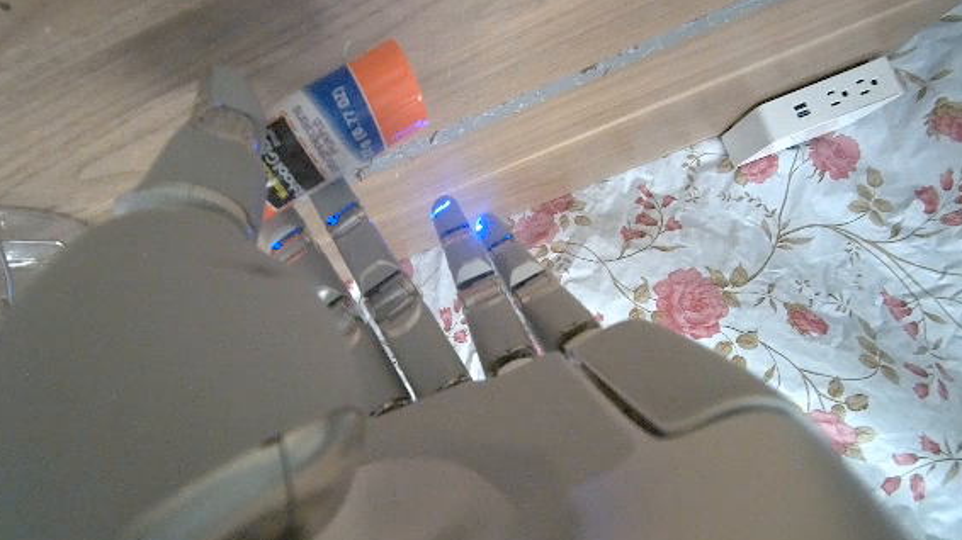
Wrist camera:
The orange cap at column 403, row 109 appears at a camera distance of 12.1 cm.
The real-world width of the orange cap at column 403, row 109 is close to 1.6 cm.
